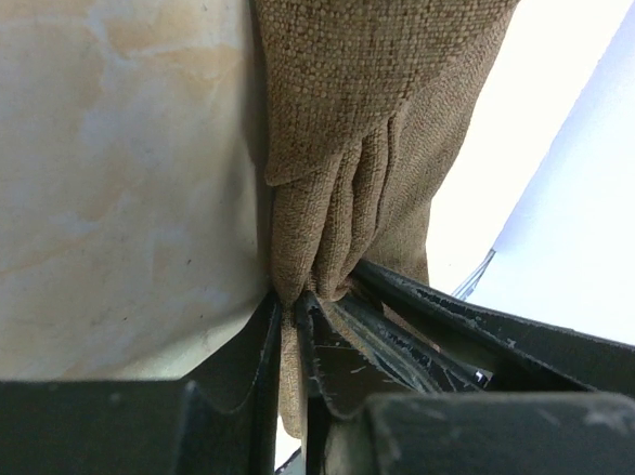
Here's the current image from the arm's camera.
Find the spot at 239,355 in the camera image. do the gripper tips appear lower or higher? Higher.
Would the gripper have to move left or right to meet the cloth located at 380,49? Right.
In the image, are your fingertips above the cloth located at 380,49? No.
